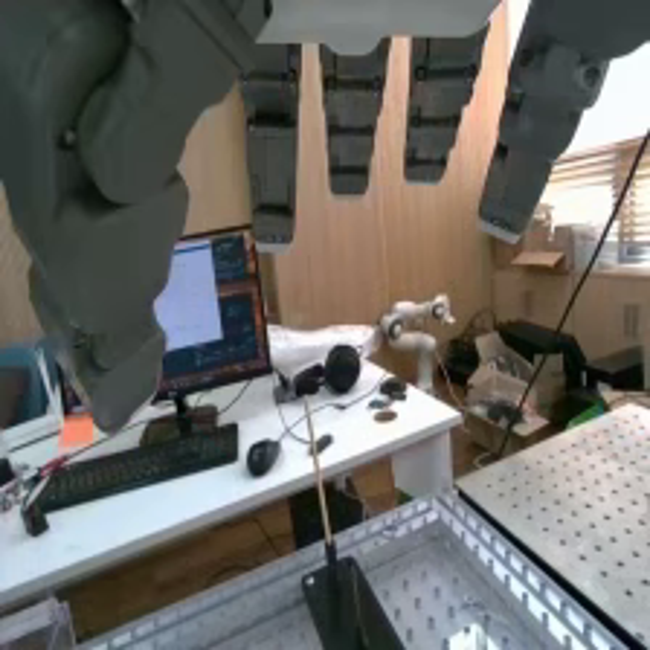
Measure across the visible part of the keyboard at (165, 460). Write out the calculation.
Actual size ≈ 43.0 cm
Endpoints: (42, 492), (236, 443)
Size in the image = √((236 - 42)² + (492 - 443)²) = 200 px
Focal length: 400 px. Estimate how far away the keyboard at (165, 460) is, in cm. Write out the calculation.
Depth = focal length × actual size / size in the image = 400 × 43.0 / 200 = 86.0 cm
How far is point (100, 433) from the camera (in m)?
1.147
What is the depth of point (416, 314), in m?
2.773
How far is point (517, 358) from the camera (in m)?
2.411
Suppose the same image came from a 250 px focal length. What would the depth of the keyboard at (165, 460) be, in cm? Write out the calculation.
Depth = focal length × actual size / size in the image = 250 × 43.0 / 200 = 53.8 cm
